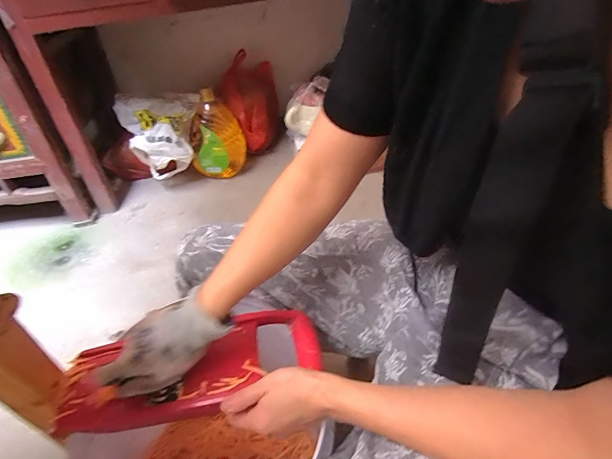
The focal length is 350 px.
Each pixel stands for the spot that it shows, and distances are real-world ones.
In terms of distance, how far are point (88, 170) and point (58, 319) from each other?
0.500 metres

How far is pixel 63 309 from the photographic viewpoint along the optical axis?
91.9 centimetres

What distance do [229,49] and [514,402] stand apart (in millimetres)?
1515

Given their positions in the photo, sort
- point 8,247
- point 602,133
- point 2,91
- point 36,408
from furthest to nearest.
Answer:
point 8,247, point 2,91, point 36,408, point 602,133

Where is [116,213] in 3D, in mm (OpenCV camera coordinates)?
(-706, -60, 1230)

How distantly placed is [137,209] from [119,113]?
0.362 metres

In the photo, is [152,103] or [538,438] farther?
[152,103]

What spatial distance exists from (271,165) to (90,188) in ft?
2.234

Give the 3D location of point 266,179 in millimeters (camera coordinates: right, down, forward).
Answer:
(-165, -204, 1411)

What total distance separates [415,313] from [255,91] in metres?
1.227

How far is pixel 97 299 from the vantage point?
95.1 centimetres

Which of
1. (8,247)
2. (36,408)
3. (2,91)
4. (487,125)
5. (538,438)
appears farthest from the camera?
(8,247)

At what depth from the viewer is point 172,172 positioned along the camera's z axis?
4.270ft

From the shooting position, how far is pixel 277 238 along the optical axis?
366mm

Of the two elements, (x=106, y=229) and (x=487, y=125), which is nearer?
(x=487, y=125)

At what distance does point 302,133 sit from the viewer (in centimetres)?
127.9

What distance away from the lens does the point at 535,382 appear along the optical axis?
32.2 centimetres

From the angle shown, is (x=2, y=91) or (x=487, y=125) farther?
(x=2, y=91)

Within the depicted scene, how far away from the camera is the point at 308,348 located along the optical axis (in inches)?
16.37

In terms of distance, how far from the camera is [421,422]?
29.9cm

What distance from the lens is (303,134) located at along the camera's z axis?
4.234 ft

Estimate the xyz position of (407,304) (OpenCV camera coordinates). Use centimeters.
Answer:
(11.2, 8.5, 41.9)

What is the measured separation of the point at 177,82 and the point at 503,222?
1.478 metres
